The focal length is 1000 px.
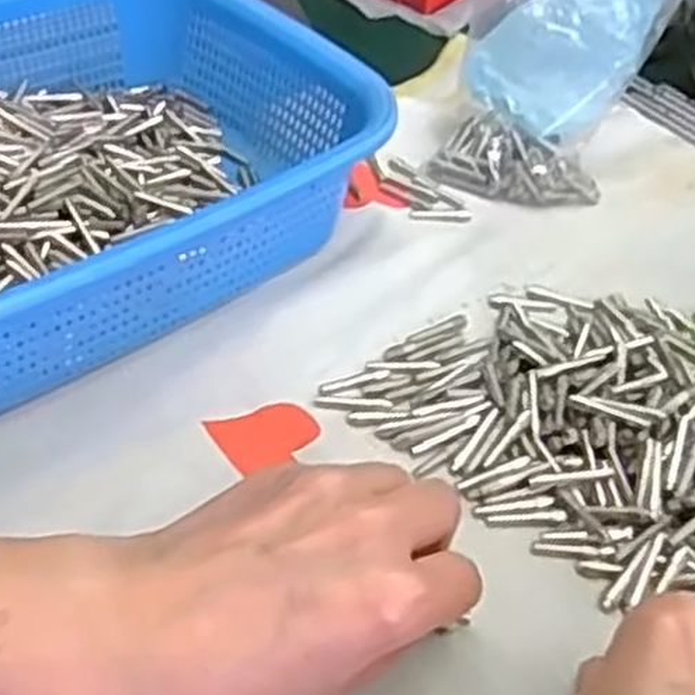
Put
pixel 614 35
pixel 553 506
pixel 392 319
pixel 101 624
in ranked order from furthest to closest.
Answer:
pixel 614 35 → pixel 392 319 → pixel 553 506 → pixel 101 624

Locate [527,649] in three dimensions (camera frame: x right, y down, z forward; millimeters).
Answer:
(56, 95, 332)

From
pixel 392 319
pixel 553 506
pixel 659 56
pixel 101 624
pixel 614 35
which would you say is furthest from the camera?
pixel 659 56

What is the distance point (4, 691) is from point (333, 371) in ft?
0.63

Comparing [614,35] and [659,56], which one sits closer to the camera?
[614,35]

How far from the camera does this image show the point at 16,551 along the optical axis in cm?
26.5

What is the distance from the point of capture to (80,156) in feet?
1.47

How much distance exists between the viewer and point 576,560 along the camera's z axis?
354mm

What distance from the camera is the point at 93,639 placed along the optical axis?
25.0cm

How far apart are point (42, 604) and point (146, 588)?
1.03 inches

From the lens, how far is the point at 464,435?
381mm

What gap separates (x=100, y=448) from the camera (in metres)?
0.36

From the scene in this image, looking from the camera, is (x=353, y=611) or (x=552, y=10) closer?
(x=353, y=611)

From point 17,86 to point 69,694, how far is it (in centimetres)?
33.4

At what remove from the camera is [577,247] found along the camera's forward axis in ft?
1.57

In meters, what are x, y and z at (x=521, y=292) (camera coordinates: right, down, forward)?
(0.077, -0.025, 0.452)

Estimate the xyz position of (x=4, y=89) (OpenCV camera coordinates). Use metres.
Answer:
(-0.172, -0.129, 0.481)

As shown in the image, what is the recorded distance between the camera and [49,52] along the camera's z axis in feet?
1.61

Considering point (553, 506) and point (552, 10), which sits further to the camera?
point (552, 10)

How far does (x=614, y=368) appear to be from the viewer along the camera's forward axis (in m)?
0.40

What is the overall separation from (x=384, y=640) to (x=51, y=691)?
8.4cm

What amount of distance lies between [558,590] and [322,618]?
4.60 inches

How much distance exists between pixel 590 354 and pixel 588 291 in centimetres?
5.8
